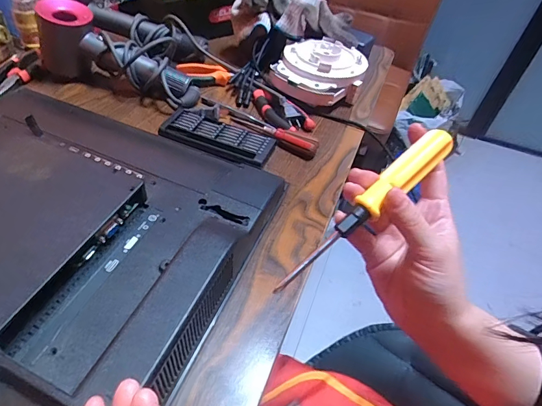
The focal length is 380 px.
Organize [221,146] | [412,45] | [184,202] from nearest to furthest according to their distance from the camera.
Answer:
[184,202]
[221,146]
[412,45]

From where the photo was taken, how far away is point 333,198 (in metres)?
0.483

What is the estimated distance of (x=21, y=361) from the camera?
25.6 centimetres

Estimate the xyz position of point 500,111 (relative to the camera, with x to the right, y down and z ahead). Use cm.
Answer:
(100.7, -40.3, 174.7)

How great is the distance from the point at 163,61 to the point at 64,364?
433 mm

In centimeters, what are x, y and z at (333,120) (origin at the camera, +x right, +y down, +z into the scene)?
(9.7, -13.0, 60.5)

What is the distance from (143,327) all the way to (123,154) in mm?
226

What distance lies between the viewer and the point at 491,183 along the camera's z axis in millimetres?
1775

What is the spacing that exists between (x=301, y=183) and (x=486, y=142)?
1616 millimetres

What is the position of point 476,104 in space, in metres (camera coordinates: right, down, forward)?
(0.884, -0.425, 1.701)

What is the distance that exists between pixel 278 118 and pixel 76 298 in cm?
37.9

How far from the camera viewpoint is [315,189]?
49.6 centimetres

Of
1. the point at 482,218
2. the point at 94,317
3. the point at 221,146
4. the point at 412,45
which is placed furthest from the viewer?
the point at 482,218

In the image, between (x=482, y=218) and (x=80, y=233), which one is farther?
(x=482, y=218)

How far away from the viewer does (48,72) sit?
56.5 cm

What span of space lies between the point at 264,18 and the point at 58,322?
560 mm

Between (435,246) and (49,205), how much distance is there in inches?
12.41

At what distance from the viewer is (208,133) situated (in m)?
0.520

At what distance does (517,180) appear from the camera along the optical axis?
175.7 cm

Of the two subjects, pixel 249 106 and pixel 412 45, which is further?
pixel 412 45

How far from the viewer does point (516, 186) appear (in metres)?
1.756

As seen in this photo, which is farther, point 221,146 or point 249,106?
point 249,106

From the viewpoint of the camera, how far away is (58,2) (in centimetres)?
53.5
